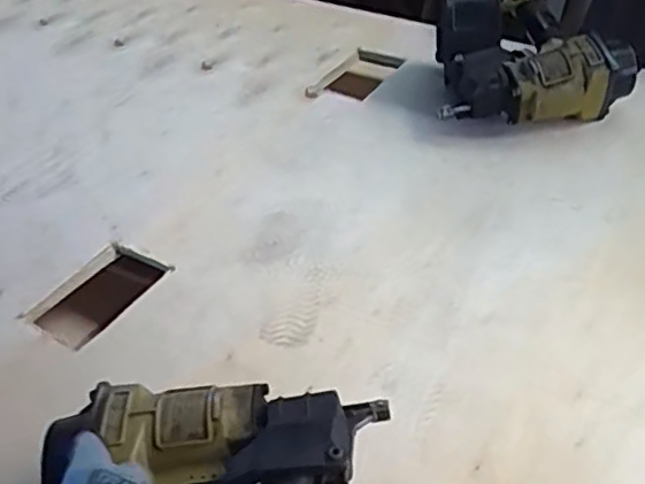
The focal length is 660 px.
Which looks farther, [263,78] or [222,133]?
[263,78]

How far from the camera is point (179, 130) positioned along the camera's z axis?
0.993 metres

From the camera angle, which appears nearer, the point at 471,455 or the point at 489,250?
the point at 471,455

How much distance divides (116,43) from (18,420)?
79.6 centimetres

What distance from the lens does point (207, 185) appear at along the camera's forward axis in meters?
0.904

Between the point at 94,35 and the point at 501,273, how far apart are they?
90.1 centimetres

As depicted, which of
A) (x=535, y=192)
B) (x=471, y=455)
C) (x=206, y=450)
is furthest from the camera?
(x=535, y=192)

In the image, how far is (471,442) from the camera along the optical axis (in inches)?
22.47

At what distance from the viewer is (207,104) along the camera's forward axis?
1056 millimetres

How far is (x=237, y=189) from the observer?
0.897 metres

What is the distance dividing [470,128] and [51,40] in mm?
783

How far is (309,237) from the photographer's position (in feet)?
2.645

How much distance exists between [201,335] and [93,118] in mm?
483

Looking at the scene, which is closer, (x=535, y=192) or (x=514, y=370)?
(x=514, y=370)

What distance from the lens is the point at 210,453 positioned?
49.2 cm

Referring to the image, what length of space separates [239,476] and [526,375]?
0.301 m

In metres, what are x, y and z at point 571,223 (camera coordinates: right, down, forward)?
(0.296, -0.020, 0.777)

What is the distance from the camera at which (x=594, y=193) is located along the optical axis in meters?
0.816

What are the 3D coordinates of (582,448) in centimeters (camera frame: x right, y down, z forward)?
(23.1, 18.3, 55.2)

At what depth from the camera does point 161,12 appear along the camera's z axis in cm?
132.5

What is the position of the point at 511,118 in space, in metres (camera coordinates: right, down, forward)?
(0.262, -0.165, 0.934)

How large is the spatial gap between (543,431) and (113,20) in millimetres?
1103

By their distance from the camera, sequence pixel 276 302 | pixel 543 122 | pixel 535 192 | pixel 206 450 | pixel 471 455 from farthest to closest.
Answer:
pixel 543 122, pixel 535 192, pixel 276 302, pixel 471 455, pixel 206 450
